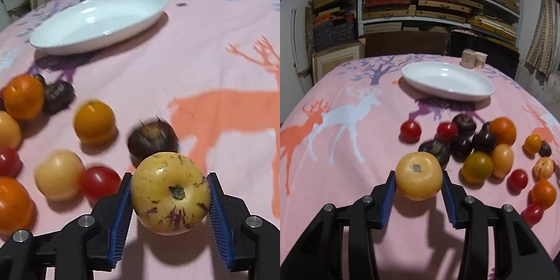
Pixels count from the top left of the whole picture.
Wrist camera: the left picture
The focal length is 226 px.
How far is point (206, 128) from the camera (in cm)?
19.1
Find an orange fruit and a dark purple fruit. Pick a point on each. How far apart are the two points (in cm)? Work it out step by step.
Orange fruit: at (94, 121), depth ≈ 17.2 cm
Dark purple fruit: at (153, 140), depth ≈ 16.4 cm
Offset across the image ≈ 5.0 cm
Depth offset = 17.2 − 16.4 = 0.8 cm
Distance = √(offset across the image² + depth offset²) = √(5.0² + 0.8²) = 5.1 cm
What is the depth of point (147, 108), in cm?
21.7
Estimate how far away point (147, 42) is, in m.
0.316
